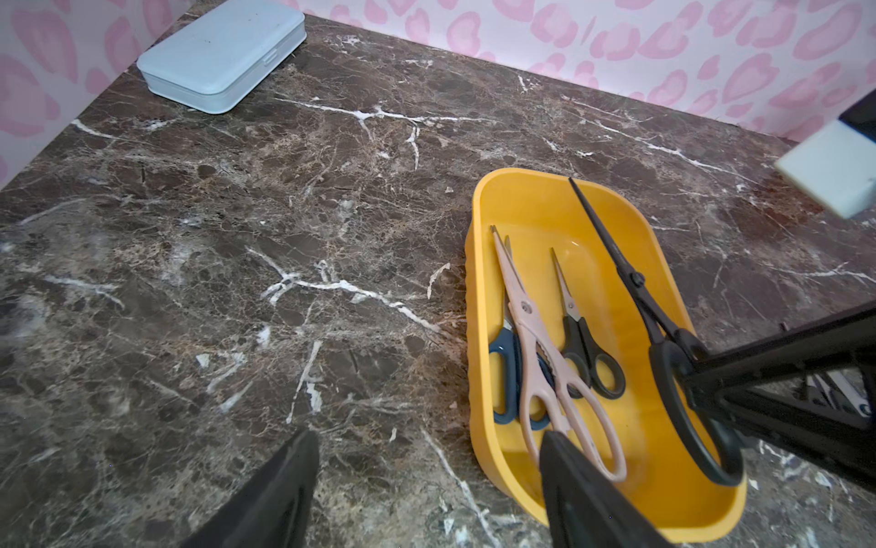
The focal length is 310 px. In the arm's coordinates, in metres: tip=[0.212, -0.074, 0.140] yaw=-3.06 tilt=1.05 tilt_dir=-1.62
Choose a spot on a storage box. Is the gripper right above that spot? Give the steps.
Storage box: at (208, 65)
Going straight down, the gripper lands at: (383, 464)
Error right in the image ≈ -0.209 m
Error up in the image ≈ 0.327 m
Image right, in the arm's axes = (cos(yaw), sin(yaw)) = (cos(-3.06), sin(-3.06)) = (-0.997, -0.082)
Image up, in the arm's axes = (-sin(yaw), cos(yaw)) = (0.082, -0.997)
Move = error right × image right + error up × image up = -0.209 × (-0.997, -0.082) + 0.327 × (0.082, -0.997) = (0.235, -0.309) m
New position = tip + move = (0.212, -0.074) + (0.235, -0.309) = (0.447, -0.383) m
Distance to move = √(0.235² + (-0.309)²) = 0.388 m
Lined up (within 0.02 m)? 0.388 ≥ 0.02, so no
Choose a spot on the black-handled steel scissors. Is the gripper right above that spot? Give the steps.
Black-handled steel scissors: at (582, 350)
Going straight down, the gripper lands at: (383, 464)
Error right in the image ≈ 0.161 m
Error up in the image ≈ 0.079 m
Image right, in the arm's axes = (cos(yaw), sin(yaw)) = (cos(-3.06), sin(-3.06)) = (-0.997, -0.082)
Image up, in the arm's axes = (-sin(yaw), cos(yaw)) = (0.082, -0.997)
Move = error right × image right + error up × image up = 0.161 × (-0.997, -0.082) + 0.079 × (0.082, -0.997) = (-0.154, -0.092) m
New position = tip + move = (0.212, -0.074) + (-0.154, -0.092) = (0.058, -0.166) m
Distance to move = √((-0.154)² + (-0.092)²) = 0.179 m
Lined up (within 0.02 m)? 0.179 ≥ 0.02, so no
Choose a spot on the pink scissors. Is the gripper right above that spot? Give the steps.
Pink scissors: at (534, 335)
Going straight down, the gripper lands at: (383, 464)
Error right in the image ≈ 0.111 m
Error up in the image ≈ 0.083 m
Image right, in the arm's axes = (cos(yaw), sin(yaw)) = (cos(-3.06), sin(-3.06)) = (-0.997, -0.082)
Image up, in the arm's axes = (-sin(yaw), cos(yaw)) = (0.082, -0.997)
Move = error right × image right + error up × image up = 0.111 × (-0.997, -0.082) + 0.083 × (0.082, -0.997) = (-0.104, -0.092) m
New position = tip + move = (0.212, -0.074) + (-0.104, -0.092) = (0.108, -0.166) m
Distance to move = √((-0.104)² + (-0.092)²) = 0.139 m
Lined up (within 0.02 m)? 0.139 ≥ 0.02, so no
